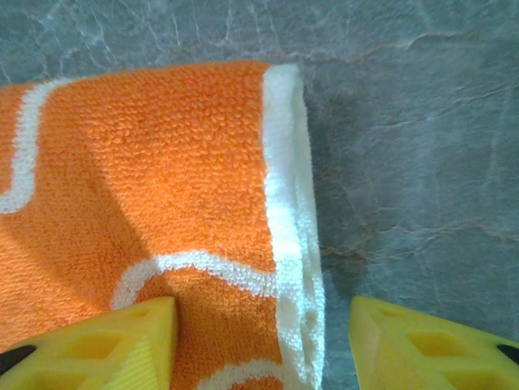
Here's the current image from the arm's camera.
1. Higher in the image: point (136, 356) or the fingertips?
the fingertips
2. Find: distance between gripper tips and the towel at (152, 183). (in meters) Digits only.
0.049
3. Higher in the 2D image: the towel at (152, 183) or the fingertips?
the towel at (152, 183)
